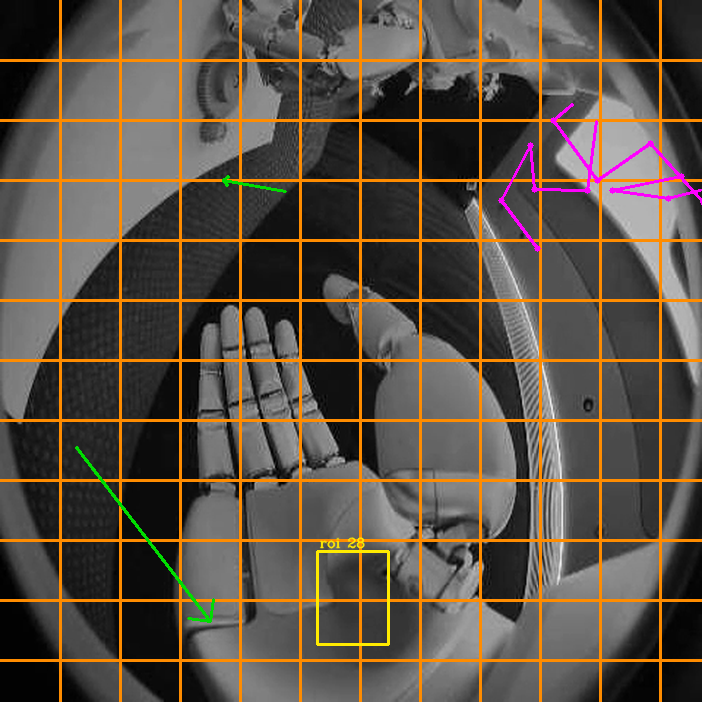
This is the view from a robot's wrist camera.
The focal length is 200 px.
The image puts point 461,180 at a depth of 2.01 m.
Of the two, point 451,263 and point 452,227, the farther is point 452,227.
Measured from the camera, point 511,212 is 1.54 m away.
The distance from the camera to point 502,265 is 1.56 m.
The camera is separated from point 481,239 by 1.89 m.
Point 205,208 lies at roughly 0.17 m from the camera.
